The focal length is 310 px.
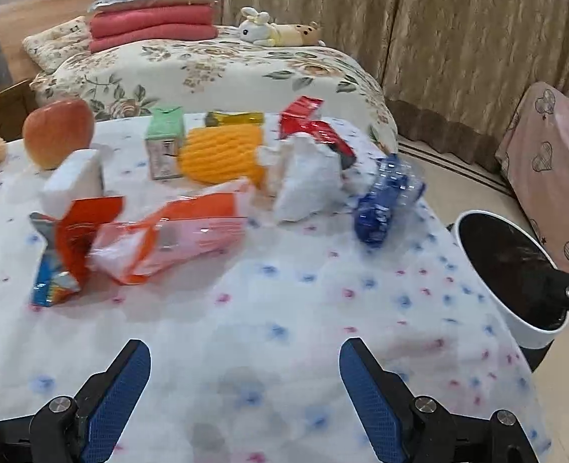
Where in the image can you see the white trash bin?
(530, 329)

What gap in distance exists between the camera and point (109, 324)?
0.509 feet

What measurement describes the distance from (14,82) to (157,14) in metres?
0.723

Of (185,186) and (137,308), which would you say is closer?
(137,308)

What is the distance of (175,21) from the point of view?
1057 millimetres

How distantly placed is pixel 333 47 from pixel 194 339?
204.0 cm

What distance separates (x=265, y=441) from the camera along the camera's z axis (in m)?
0.122

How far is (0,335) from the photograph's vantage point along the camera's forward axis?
12.7cm

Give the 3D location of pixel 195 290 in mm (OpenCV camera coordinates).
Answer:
(-56, 37, 186)

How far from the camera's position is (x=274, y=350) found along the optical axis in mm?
162

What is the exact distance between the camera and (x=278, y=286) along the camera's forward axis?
199 mm

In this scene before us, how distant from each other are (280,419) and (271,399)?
12 mm

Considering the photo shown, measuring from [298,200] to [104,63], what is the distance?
1.148 metres

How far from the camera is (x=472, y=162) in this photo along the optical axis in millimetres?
1904

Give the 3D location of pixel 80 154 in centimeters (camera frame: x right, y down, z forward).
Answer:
(-17.2, -7.2, 22.0)

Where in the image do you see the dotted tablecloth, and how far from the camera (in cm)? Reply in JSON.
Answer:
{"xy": [207, 334], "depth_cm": 16.3}

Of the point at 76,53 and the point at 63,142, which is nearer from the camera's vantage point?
the point at 63,142

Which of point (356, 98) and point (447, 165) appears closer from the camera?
point (356, 98)

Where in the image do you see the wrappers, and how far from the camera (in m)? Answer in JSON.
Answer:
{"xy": [167, 239], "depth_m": 0.170}

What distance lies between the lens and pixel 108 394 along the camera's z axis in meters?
0.067
